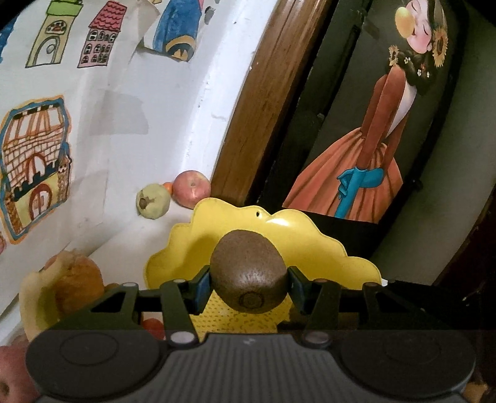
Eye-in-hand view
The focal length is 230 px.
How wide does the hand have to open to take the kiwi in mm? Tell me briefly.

45 millimetres

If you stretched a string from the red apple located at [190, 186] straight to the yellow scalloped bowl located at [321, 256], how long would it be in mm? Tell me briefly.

approx 232 millimetres

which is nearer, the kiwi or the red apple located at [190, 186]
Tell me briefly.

the kiwi

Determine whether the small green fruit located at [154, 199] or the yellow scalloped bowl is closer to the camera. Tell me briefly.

The yellow scalloped bowl is closest.

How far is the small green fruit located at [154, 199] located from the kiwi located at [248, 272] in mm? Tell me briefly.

It's about 235 millimetres.

